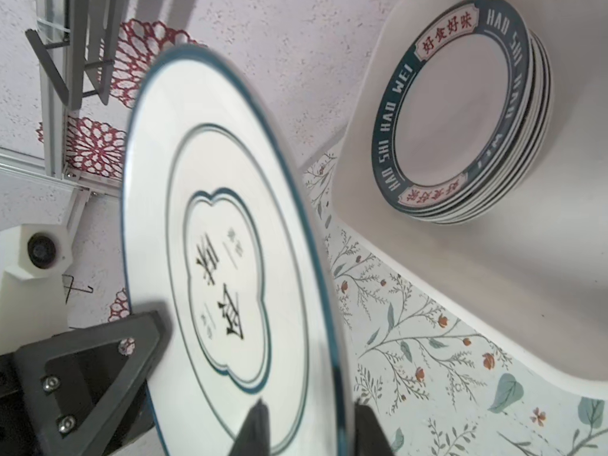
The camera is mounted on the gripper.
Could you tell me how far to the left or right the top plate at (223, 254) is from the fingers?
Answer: 35 millimeters to the left
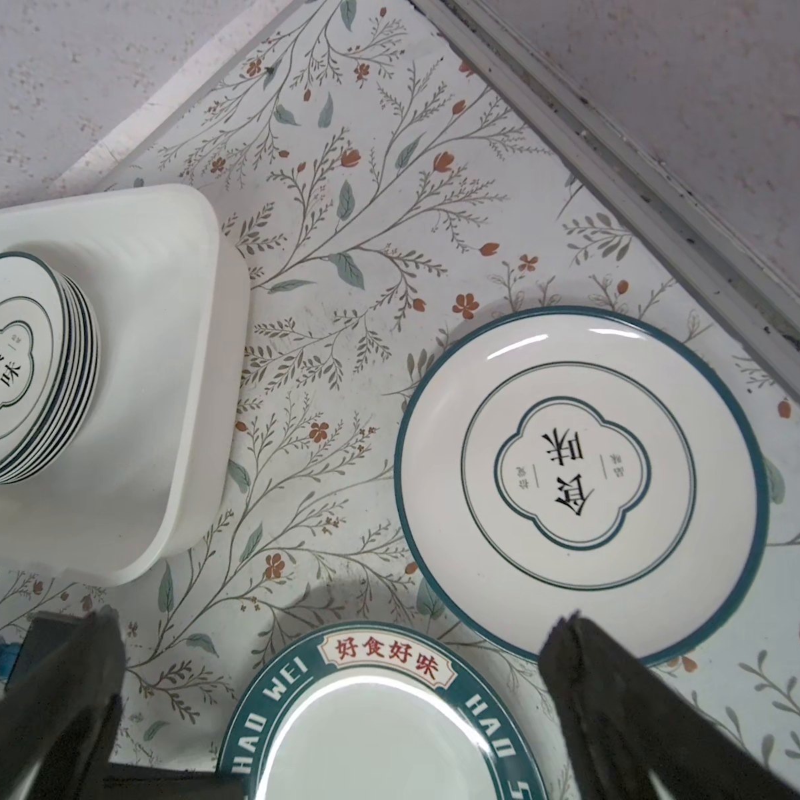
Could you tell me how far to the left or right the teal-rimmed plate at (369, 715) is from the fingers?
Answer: 14 millimeters to the right
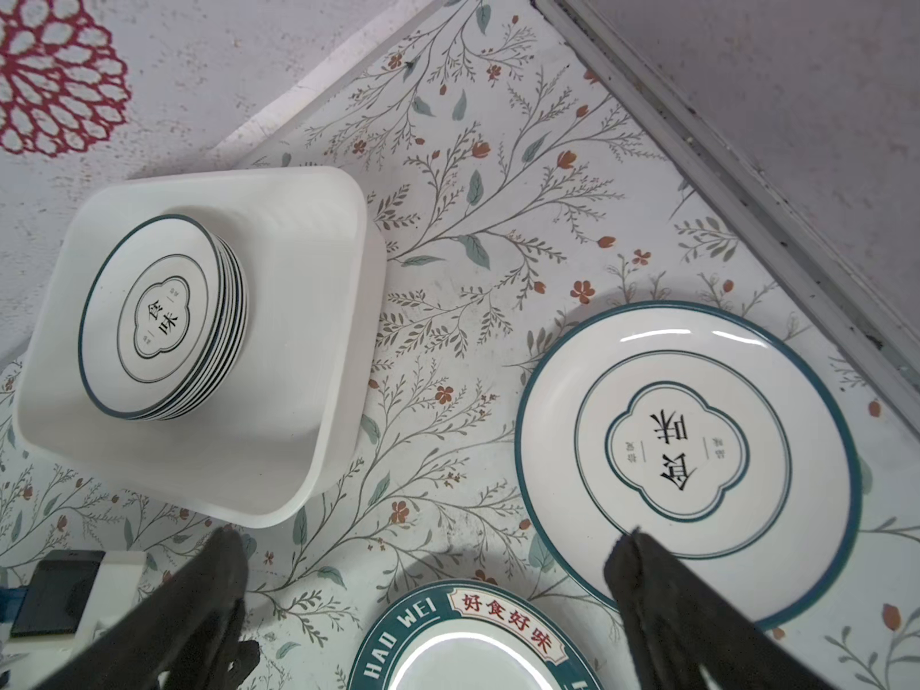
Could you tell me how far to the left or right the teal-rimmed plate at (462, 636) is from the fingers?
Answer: 16 millimeters to the right
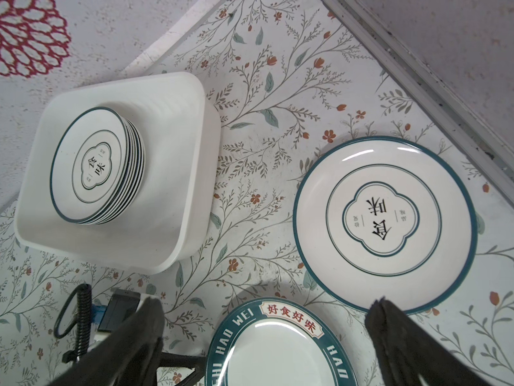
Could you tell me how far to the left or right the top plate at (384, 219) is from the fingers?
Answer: 129 millimeters to the right
